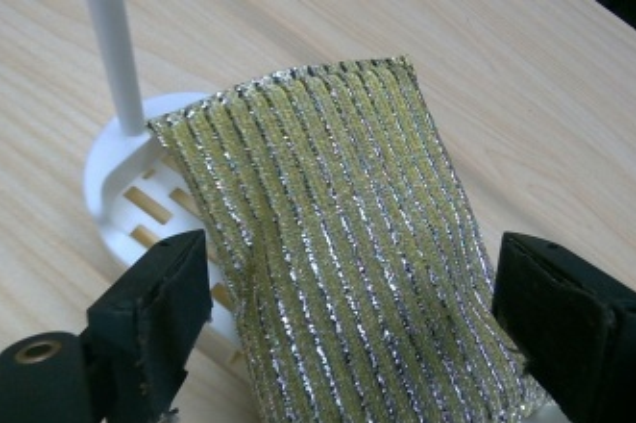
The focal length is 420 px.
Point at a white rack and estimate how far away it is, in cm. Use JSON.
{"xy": [114, 177], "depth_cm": 12.5}
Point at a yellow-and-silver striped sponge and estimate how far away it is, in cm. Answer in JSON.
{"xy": [350, 260], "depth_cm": 11.5}
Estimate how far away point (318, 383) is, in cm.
10.6
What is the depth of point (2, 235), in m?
0.135
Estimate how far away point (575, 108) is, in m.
0.228
